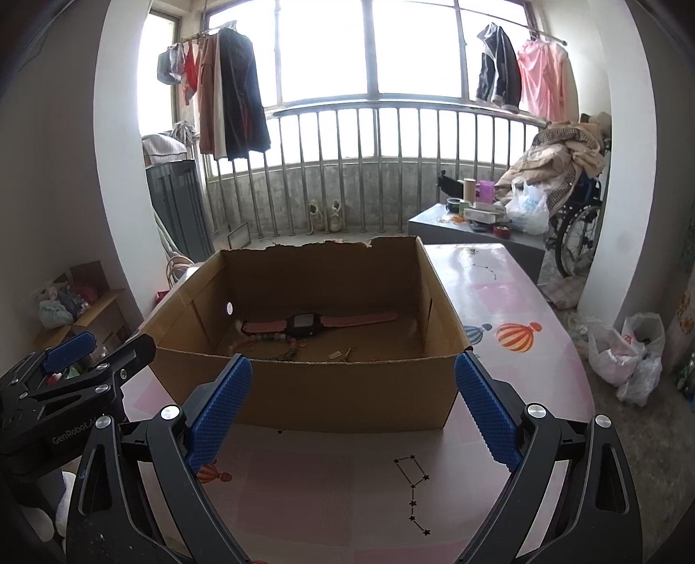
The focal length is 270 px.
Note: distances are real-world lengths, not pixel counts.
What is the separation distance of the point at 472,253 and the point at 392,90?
1.791 meters

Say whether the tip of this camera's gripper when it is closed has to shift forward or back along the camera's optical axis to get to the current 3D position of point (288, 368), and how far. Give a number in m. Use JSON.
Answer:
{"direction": "forward", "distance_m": 0.044}

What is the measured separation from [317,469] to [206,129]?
1.624m

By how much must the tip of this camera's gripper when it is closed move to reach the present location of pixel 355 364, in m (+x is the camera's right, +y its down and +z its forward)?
(-0.001, 0.014, 0.038)

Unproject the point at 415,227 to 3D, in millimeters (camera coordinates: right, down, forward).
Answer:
(233, -224, 1001)

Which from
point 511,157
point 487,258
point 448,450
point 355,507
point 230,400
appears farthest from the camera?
point 511,157

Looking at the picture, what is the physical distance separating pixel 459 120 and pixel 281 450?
210.6 cm

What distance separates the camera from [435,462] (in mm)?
192

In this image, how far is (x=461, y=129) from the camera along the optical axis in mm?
1613

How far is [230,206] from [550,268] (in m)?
2.425

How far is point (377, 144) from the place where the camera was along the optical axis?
1736 millimetres

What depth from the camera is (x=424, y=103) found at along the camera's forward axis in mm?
1532

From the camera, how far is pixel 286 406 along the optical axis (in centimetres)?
20.3

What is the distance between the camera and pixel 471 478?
171mm

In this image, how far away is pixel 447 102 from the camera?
59.54 inches

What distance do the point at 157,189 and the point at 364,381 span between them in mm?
1392

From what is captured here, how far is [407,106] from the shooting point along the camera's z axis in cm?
155.5

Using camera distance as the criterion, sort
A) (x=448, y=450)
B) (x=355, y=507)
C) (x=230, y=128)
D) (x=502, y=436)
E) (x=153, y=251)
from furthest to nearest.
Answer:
(x=230, y=128)
(x=153, y=251)
(x=448, y=450)
(x=355, y=507)
(x=502, y=436)

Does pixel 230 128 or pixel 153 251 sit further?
pixel 230 128

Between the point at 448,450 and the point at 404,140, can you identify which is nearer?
the point at 448,450

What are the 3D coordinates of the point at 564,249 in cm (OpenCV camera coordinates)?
(116.1, -20.4, 113.5)

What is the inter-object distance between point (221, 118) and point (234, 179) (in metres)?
0.801

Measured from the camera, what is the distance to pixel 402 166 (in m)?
1.818

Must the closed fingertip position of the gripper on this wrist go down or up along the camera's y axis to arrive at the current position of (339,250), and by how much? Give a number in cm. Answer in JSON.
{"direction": "up", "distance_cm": 8.5}

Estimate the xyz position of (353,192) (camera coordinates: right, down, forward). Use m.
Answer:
(-0.011, -0.711, 1.947)

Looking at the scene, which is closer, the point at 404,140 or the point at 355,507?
the point at 355,507

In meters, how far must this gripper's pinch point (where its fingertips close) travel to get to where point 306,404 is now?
0.101
